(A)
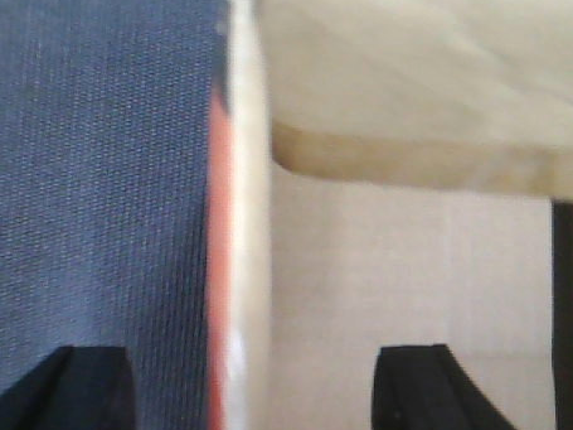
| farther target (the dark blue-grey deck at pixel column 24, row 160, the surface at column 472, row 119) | The dark blue-grey deck at pixel column 24, row 160 |
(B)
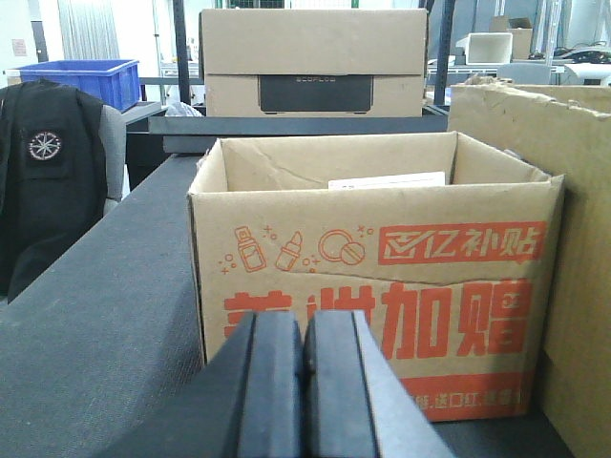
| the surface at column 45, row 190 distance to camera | 46.2 inches |
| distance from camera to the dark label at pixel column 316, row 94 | 40.1 inches |
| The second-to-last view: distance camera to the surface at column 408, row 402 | 3.6 inches |
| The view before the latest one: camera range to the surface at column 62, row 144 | 9.2 inches |
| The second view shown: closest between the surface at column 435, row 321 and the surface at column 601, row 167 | The surface at column 601, row 167 |
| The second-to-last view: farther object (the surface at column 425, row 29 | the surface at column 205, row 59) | The surface at column 205, row 59 |
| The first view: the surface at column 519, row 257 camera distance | 9.7 inches |
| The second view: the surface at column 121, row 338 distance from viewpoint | 15.7 inches |
